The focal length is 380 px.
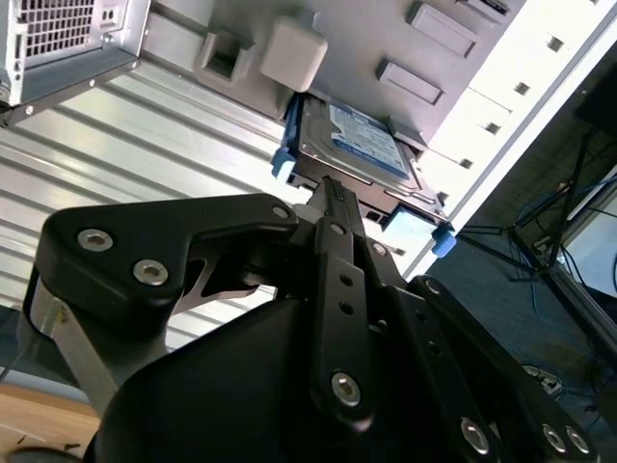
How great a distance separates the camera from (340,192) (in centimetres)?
16.3

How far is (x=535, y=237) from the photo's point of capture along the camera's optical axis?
52.93 inches

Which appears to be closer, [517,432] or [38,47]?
[517,432]

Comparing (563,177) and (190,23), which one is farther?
(563,177)

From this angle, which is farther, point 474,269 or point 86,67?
point 474,269

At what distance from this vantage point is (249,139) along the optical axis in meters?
0.36

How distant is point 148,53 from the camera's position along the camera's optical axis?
32.3cm

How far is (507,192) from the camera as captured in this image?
50.61 inches

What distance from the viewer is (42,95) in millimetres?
206

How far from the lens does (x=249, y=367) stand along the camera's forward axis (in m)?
0.07

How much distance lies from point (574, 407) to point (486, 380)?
2.36m

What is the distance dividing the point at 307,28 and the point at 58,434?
1.04m

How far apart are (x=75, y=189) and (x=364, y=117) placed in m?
0.30

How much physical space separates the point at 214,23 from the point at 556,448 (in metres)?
0.34

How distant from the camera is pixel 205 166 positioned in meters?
0.38

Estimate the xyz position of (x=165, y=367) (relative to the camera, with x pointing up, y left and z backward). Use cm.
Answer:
(-2.3, 2.4, -6.3)

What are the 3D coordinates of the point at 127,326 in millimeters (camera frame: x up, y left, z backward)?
(-19, 35, -73)

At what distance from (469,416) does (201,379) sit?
5.0 centimetres

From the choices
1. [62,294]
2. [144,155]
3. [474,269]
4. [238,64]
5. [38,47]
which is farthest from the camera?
[474,269]

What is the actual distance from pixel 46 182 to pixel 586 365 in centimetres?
214.3

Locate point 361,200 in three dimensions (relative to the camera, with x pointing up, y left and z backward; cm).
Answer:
(1.6, -3.1, -22.2)

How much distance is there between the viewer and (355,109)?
332mm

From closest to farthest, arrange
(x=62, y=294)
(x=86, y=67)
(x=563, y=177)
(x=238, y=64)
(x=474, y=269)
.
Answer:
(x=62, y=294)
(x=86, y=67)
(x=238, y=64)
(x=563, y=177)
(x=474, y=269)
